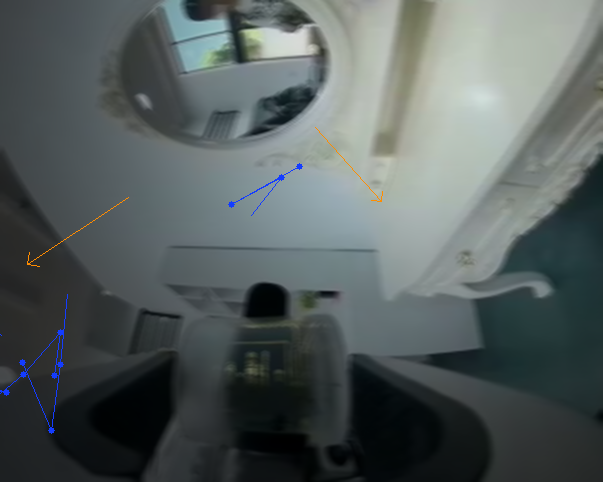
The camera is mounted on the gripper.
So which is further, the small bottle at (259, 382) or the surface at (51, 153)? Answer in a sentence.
The farther one is the surface at (51, 153).

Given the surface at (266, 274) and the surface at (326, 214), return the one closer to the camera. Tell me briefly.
The surface at (326, 214), I think.

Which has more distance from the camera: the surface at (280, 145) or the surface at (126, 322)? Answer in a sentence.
I think the surface at (126, 322).

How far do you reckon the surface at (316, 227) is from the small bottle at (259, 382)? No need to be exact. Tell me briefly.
Around 108cm.

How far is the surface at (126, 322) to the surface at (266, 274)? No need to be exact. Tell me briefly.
~400cm

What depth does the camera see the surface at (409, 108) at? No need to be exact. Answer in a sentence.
It's roughly 51cm from the lens.

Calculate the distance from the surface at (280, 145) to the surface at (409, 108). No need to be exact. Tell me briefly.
Just about 38cm.

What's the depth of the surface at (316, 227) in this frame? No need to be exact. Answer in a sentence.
The depth is 116cm.

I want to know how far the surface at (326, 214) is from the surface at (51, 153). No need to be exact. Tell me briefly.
Around 132cm.

